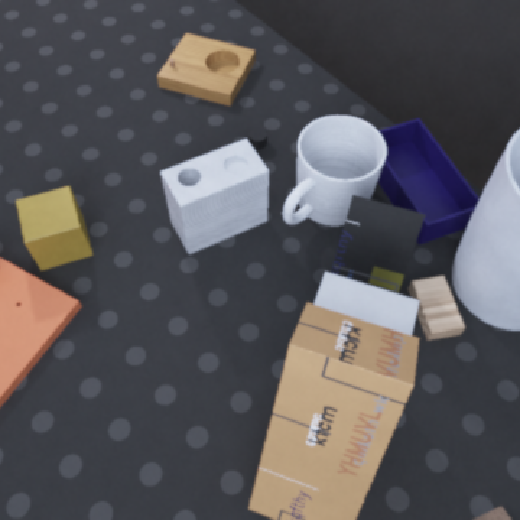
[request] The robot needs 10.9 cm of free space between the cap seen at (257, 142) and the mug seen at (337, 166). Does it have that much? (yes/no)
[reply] No
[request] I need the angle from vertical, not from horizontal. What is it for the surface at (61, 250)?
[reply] 0 deg
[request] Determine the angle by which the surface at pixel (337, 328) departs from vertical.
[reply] 64 deg
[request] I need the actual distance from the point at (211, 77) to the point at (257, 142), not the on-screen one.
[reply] 10.9 cm
